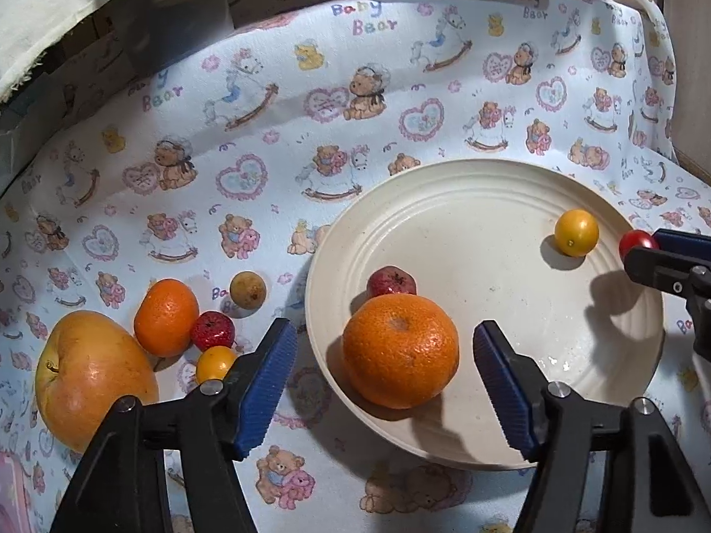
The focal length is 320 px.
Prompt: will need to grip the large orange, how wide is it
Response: about 4.9 cm

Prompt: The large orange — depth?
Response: about 11.2 cm

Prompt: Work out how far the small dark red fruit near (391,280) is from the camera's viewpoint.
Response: about 15.7 cm

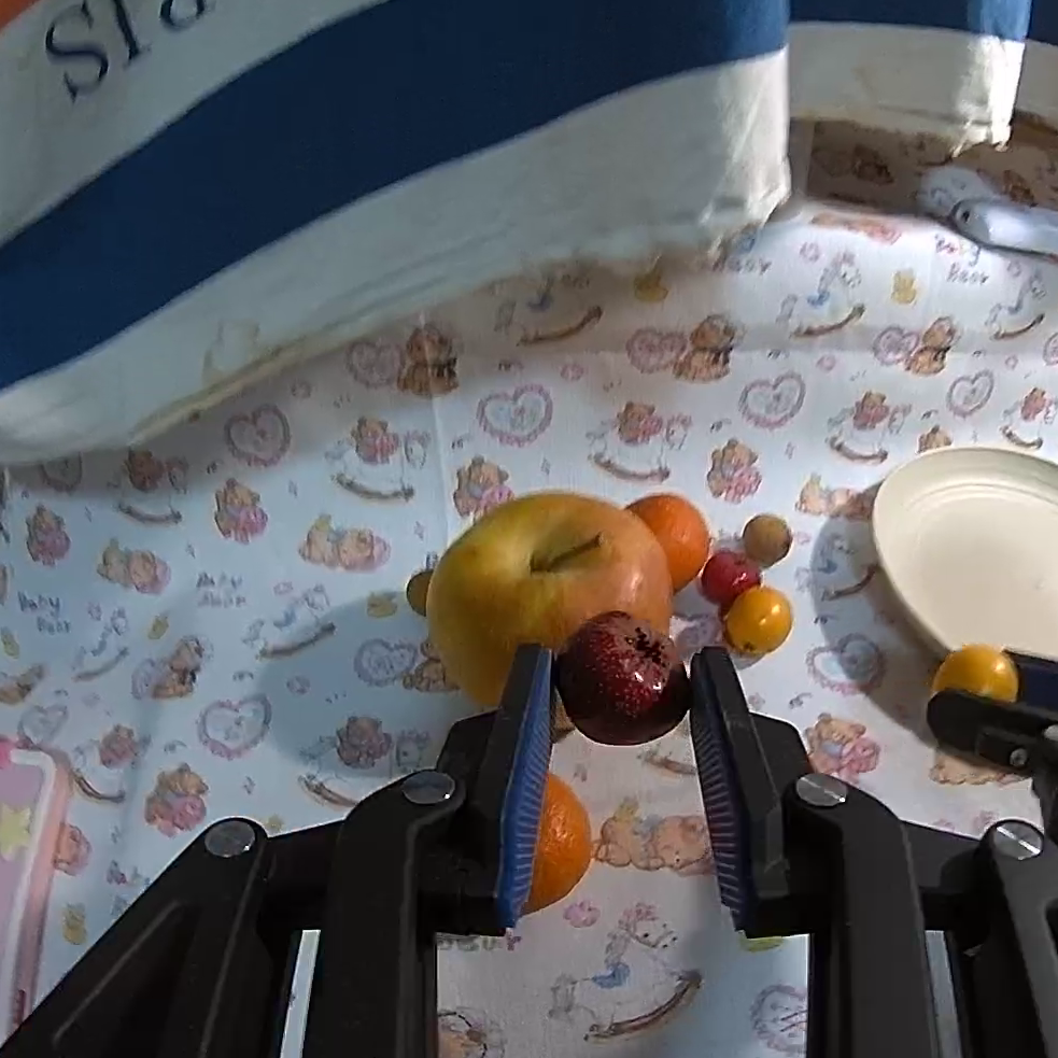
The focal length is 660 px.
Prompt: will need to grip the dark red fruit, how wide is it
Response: about 2.2 cm

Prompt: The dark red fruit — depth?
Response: about 11.3 cm

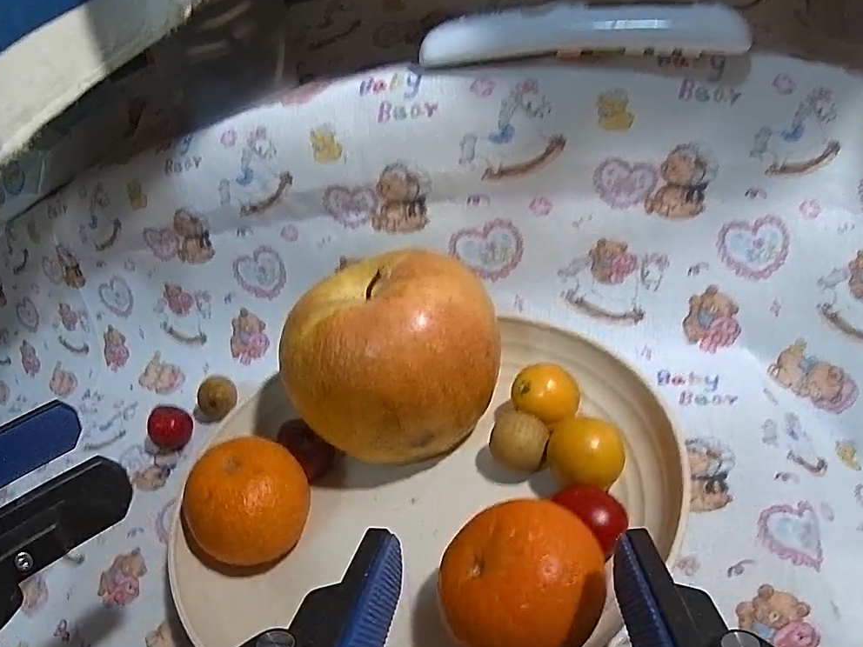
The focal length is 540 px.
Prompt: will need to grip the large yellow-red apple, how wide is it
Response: about 8.1 cm

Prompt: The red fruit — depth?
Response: about 23.8 cm

